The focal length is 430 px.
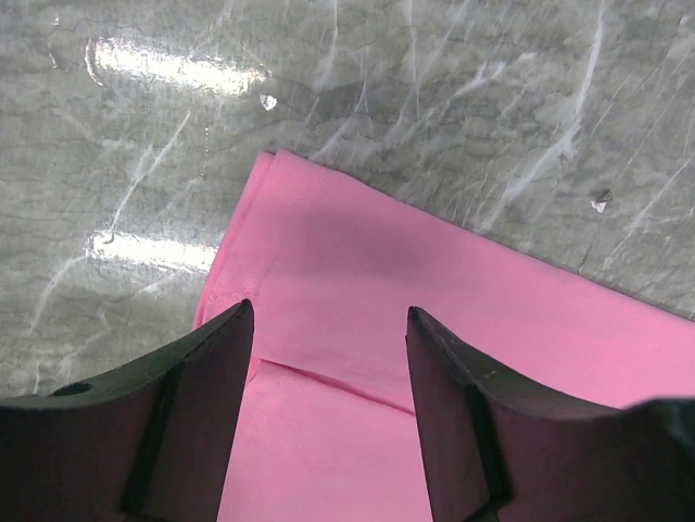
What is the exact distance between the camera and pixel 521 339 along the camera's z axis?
0.244 metres

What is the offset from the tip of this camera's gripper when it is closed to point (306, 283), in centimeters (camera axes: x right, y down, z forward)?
(-1.4, -0.8, 6.4)

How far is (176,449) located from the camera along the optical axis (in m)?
0.085

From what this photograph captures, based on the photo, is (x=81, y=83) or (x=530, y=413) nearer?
(x=530, y=413)

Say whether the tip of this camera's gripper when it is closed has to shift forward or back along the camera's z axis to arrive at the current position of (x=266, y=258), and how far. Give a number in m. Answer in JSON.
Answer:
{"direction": "forward", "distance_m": 0.057}

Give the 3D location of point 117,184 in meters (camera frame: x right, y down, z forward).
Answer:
(-0.101, -0.035, 0.186)

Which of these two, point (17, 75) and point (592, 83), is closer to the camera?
point (17, 75)

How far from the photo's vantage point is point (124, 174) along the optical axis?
0.607ft

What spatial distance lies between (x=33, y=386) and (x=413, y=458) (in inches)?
8.28

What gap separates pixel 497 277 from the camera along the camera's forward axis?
0.229 metres

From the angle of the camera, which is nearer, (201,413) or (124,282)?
(201,413)

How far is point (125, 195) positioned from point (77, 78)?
49mm

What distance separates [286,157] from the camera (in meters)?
0.191

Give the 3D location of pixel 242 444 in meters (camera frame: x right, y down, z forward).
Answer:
(-0.059, 0.103, 0.241)

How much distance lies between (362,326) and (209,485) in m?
0.131

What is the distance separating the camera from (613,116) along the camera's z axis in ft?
0.681

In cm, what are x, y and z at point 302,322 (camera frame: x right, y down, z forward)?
(-2.3, 3.0, 22.0)

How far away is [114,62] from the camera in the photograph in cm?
17.0

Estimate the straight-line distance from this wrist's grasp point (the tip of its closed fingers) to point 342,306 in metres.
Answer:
0.072

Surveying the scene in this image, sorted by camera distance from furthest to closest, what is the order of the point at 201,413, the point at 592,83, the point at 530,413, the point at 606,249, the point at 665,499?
the point at 606,249 > the point at 592,83 > the point at 201,413 > the point at 530,413 > the point at 665,499

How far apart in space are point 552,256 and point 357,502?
19.3cm

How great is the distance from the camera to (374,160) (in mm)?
199

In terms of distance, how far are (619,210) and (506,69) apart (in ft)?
0.330

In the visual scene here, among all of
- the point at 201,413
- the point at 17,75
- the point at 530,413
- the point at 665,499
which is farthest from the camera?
the point at 17,75

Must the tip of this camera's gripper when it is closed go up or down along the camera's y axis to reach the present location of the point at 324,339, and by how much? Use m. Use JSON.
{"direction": "down", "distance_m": 0.023}

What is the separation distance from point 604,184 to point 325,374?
7.03 inches

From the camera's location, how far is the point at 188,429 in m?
0.091
